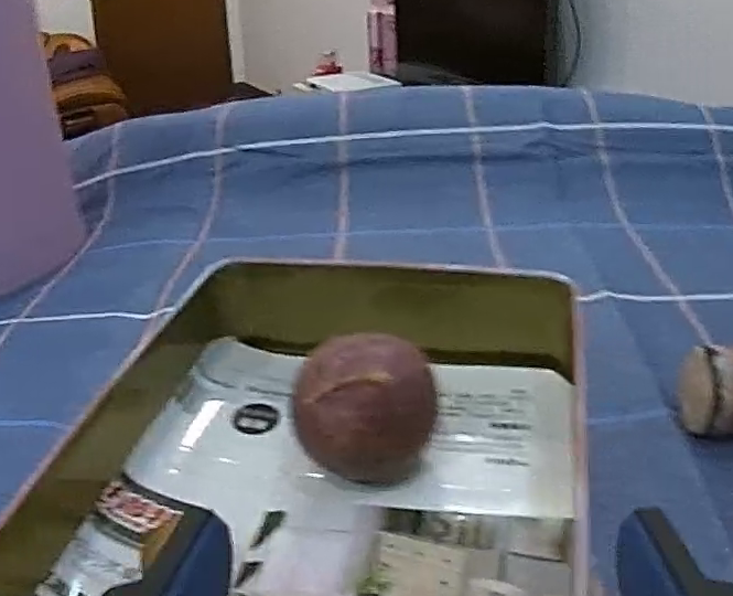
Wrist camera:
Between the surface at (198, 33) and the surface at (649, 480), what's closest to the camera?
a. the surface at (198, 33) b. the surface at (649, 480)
b
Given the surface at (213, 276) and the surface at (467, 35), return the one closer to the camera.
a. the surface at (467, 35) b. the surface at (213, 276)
b
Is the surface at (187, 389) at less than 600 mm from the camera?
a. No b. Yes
b
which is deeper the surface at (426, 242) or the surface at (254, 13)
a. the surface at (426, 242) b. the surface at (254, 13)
b
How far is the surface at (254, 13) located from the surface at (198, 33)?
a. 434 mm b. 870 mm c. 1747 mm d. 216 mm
a
